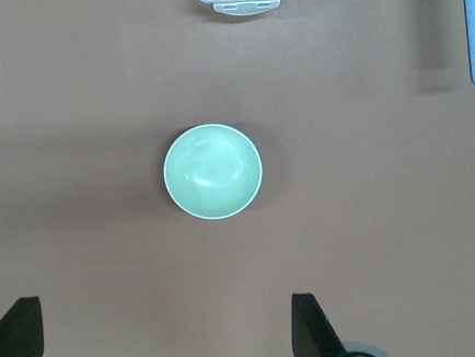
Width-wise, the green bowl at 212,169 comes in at 13.6 centimetres.
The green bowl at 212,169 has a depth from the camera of 60.8 centimetres.
